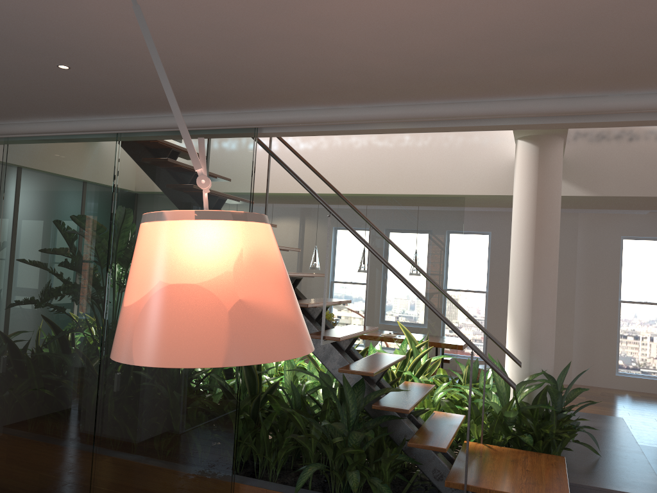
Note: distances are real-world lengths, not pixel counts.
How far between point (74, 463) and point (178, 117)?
3.04 meters

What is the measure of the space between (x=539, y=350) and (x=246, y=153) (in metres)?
2.40

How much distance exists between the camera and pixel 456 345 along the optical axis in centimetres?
503

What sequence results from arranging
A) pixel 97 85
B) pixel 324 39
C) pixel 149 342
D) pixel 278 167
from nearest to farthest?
pixel 149 342 < pixel 324 39 < pixel 97 85 < pixel 278 167

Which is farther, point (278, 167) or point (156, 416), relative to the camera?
point (278, 167)

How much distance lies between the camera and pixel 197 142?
125 inches

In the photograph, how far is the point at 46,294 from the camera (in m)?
3.50

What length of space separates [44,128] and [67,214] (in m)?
0.53

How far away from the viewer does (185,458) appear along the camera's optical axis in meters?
3.08

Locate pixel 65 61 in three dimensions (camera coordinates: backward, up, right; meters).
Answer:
(-2.38, 0.77, -1.10)

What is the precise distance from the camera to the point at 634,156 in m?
4.49

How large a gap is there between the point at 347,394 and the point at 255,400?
0.65 meters

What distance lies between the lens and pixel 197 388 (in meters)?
3.08

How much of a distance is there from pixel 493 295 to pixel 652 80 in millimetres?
7466

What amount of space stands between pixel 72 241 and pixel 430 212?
3.03 m

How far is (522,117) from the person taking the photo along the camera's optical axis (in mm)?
2554

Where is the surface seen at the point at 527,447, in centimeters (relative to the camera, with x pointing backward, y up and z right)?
(-361, -128, 126)

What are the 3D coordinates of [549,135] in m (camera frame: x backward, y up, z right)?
(-3.96, 0.77, 1.54)

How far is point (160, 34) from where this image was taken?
2.03 meters

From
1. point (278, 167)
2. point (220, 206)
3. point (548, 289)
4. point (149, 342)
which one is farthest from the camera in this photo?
point (278, 167)

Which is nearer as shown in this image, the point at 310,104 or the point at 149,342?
the point at 149,342

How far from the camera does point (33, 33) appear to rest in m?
2.09

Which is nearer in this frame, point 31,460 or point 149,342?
point 149,342
